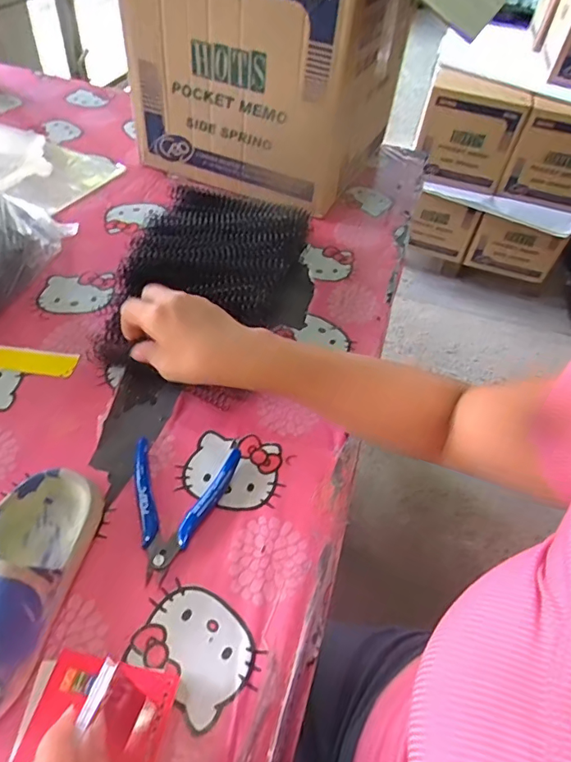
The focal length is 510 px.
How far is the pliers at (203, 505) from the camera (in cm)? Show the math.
Edges: (147, 440), (147, 579)
Physical size across the line of sight ≈ 11.0 cm
Size in pixels = 579 − 440 = 139 px
Distance from the camera = focal length × physical size / size in pixels = 510 × 11.0 / 139 = 40.4 cm
